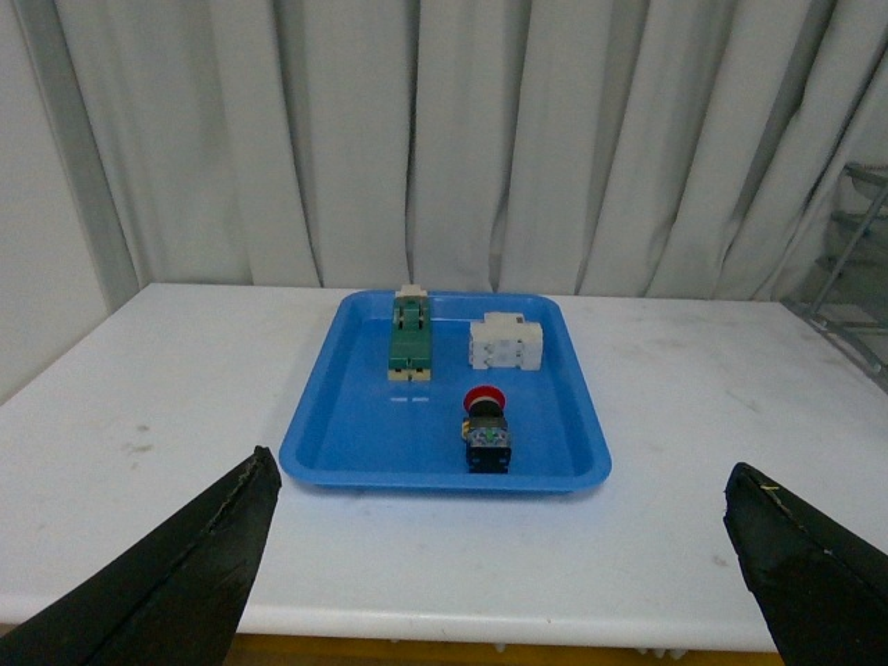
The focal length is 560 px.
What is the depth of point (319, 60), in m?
0.587
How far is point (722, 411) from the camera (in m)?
0.545
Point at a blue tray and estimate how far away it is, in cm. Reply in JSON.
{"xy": [365, 430], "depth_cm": 50.9}
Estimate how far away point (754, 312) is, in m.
0.724
